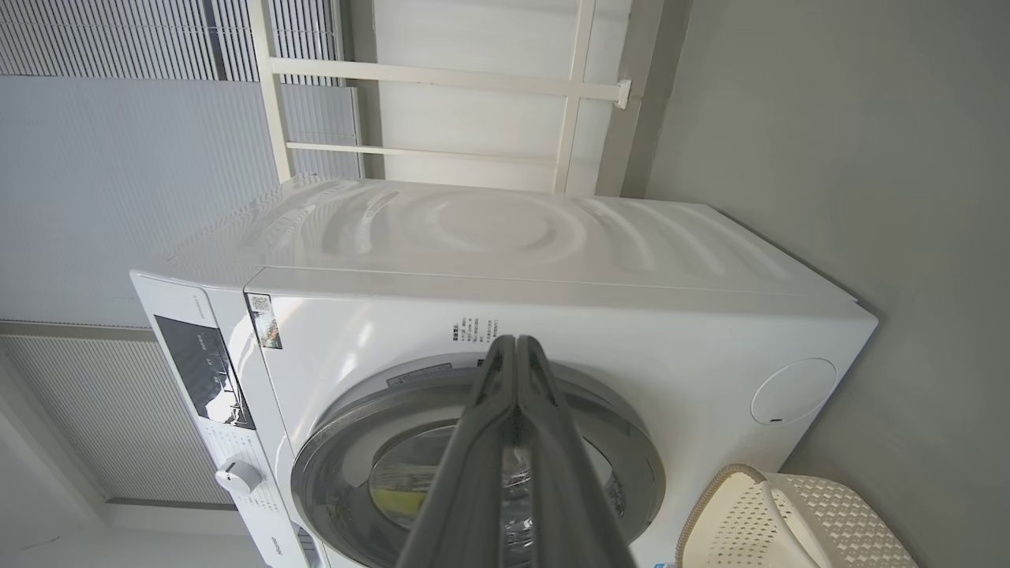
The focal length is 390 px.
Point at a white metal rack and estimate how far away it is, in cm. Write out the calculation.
Pixel: (573, 89)
Edge pixels: (263, 96), (627, 96)
Size in the image = 627 - 263 = 364 px
True size ≈ 87.6 cm
Distance from the camera = focal length × true size / size in the image = 390 × 87.6 / 364 = 93.9 cm
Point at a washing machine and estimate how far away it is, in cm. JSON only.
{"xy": [331, 306], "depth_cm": 36.5}
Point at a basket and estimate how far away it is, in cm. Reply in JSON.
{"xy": [752, 539], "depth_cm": 53.2}
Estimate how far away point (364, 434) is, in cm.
39.8
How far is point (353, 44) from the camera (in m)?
0.959
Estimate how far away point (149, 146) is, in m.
1.014
